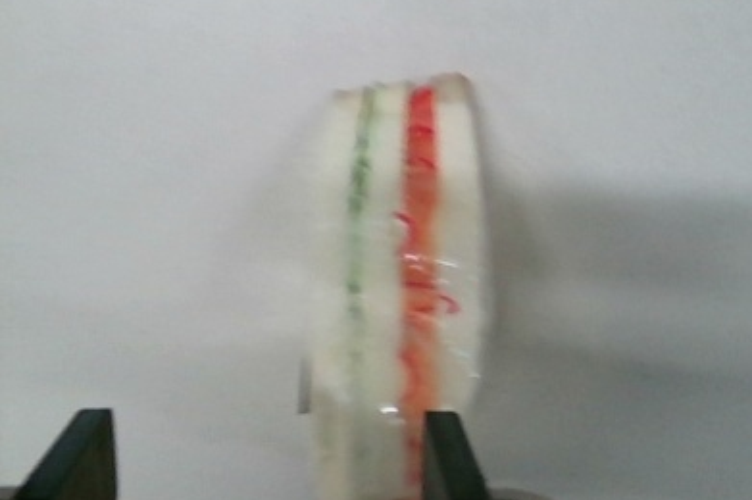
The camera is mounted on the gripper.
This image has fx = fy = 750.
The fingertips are 4.8 in off the table.
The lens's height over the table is 10.6 in.
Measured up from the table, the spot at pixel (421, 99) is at 0.7 in.
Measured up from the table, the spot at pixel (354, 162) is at 1.5 in.
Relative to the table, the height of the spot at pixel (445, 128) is 1.1 in.
